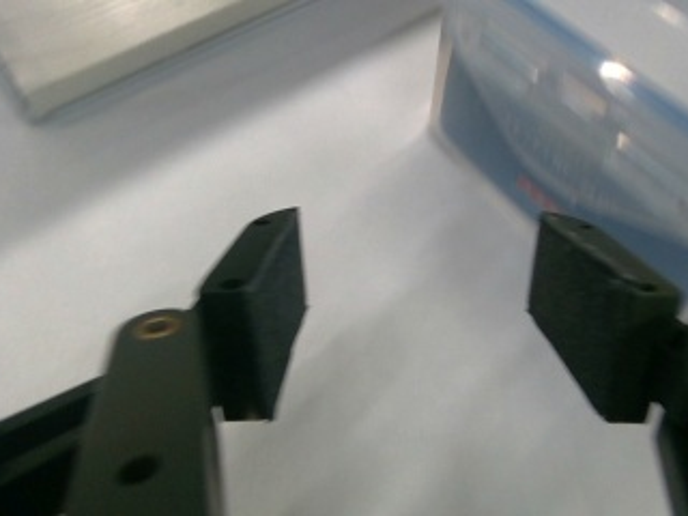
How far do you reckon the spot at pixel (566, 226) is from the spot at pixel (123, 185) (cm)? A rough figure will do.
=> 14 centimeters
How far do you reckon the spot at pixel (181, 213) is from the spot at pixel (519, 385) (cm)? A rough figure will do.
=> 12 centimeters
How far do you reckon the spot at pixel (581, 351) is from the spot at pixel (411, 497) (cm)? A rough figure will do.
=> 6 centimeters
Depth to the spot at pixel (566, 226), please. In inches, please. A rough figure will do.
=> 4 inches
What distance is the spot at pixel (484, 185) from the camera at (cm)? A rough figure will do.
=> 16 centimeters
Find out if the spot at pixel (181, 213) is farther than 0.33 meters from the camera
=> no
